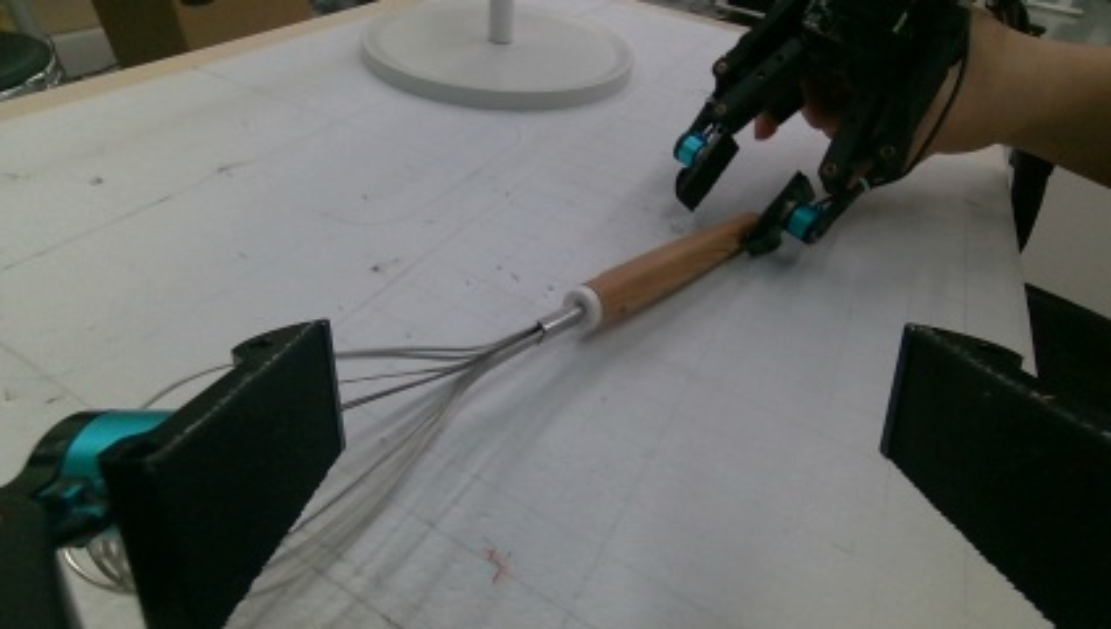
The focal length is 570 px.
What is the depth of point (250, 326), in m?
0.211
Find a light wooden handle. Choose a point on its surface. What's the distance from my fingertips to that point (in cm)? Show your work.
Where the fingertips would meet: at (604, 352), depth ≈ 11.4 cm
Light wooden handle: at (638, 281), depth ≈ 23.4 cm
Ahead = object depth − fingertip depth = 23.4 − 11.4 = 12.0 cm
Right of the fingertips ≈ 2.4 cm
Down from the fingertips ≈ -2.1 cm
Total distance = √(ahead² + right² + down²) = √(12.0² + 2.4² + (-2.1)²) = 12.4 cm
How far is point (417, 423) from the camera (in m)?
0.187
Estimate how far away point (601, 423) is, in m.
0.195
